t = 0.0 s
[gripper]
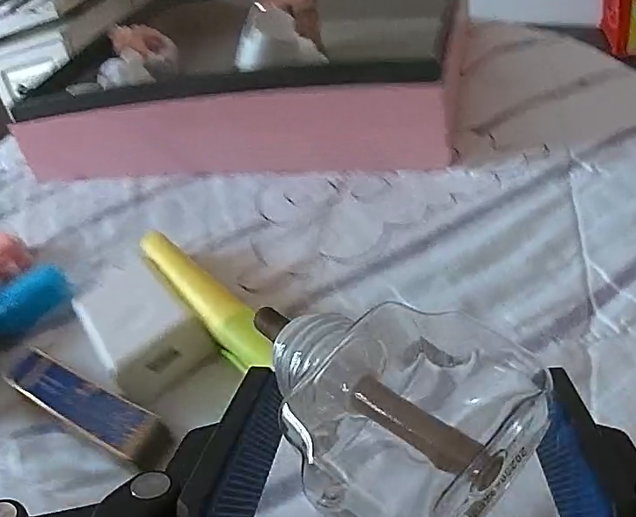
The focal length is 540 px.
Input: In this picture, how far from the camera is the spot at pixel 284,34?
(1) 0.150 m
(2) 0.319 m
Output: 2
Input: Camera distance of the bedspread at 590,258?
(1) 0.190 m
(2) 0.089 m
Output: 1
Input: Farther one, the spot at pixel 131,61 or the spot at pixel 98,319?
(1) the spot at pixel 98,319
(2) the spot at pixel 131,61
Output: 2
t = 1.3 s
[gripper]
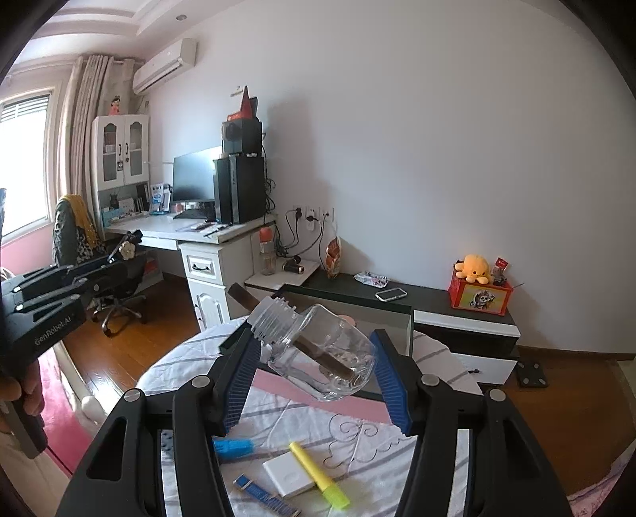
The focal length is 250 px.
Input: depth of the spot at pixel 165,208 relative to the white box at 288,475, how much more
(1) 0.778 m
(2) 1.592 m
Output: 2
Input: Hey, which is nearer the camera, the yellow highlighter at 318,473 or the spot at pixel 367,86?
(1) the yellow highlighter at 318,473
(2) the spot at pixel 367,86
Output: 1
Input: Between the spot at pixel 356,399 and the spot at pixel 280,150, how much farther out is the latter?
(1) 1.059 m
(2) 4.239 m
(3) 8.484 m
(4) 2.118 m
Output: 1
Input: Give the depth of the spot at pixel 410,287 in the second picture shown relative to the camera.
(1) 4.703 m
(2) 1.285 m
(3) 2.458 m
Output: 2
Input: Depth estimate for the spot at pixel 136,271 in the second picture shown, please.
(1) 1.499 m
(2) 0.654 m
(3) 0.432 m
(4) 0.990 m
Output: 1
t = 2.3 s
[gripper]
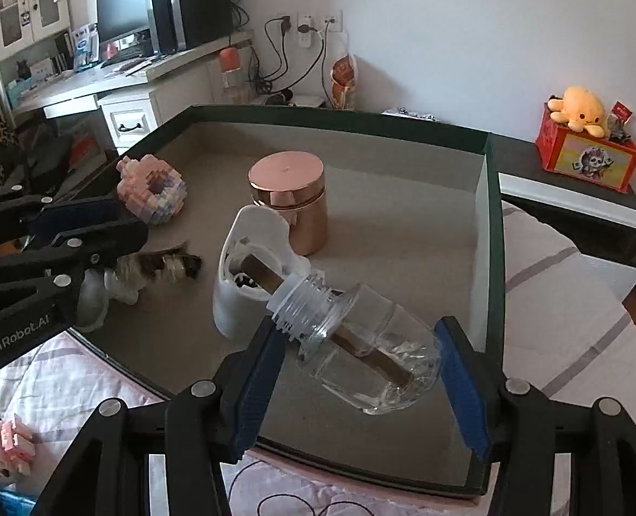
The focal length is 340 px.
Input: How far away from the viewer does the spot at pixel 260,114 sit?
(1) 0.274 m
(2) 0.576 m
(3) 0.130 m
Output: 1
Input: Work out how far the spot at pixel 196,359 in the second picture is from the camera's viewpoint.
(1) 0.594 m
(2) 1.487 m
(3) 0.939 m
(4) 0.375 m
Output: 4
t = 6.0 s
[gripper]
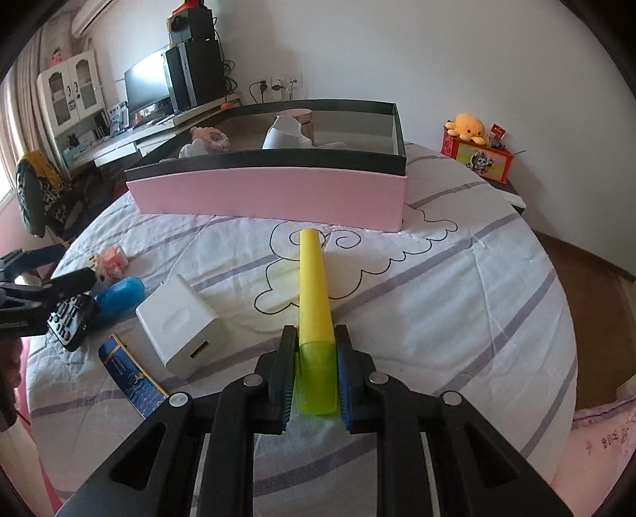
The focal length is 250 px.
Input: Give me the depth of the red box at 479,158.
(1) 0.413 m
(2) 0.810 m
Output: 2
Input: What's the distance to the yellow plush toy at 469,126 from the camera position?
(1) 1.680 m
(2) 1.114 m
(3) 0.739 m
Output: 3
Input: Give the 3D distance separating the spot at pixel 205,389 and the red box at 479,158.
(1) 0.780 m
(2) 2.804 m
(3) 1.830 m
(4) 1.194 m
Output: 4
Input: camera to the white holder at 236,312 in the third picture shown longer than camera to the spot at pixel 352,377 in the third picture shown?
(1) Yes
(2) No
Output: 1
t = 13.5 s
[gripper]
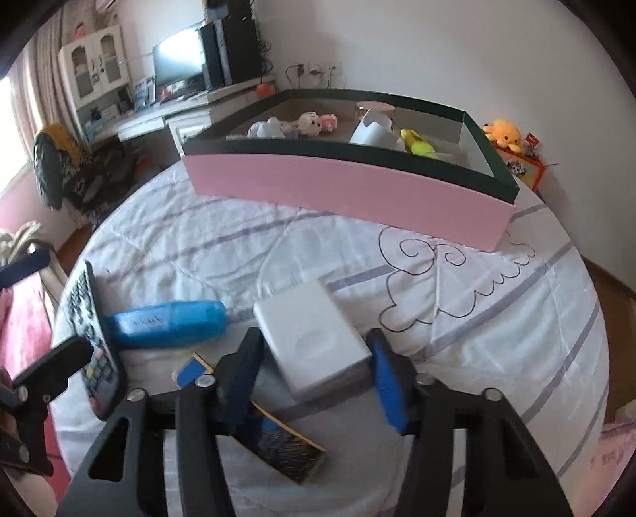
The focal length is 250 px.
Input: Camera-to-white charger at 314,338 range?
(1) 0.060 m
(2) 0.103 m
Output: 2
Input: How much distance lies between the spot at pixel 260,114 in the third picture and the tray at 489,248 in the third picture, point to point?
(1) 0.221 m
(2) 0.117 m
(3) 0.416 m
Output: 1
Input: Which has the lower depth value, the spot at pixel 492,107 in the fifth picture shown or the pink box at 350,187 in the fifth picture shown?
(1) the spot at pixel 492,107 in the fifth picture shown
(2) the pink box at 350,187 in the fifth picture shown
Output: 2
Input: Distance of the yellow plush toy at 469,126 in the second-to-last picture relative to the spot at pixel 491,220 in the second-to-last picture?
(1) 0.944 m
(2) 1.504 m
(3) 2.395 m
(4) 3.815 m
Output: 1
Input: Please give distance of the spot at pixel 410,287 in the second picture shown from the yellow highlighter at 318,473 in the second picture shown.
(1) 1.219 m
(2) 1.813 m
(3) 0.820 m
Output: 1
